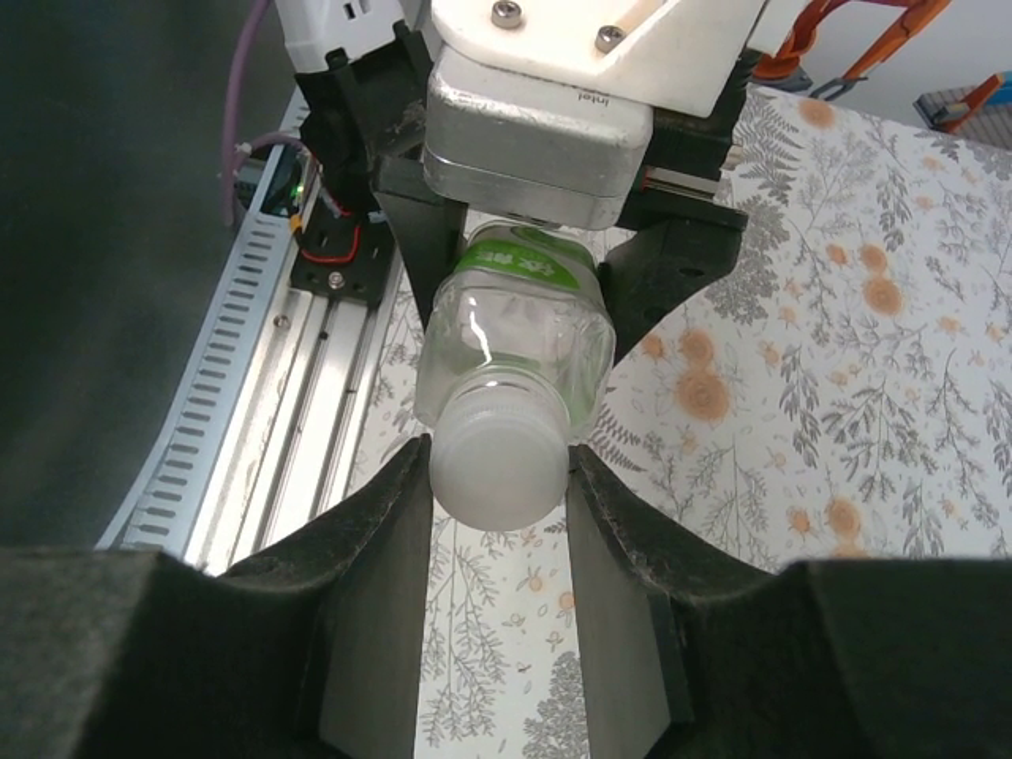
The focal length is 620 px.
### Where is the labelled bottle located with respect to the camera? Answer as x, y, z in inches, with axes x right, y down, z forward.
[0.1, -0.3, 6.6]

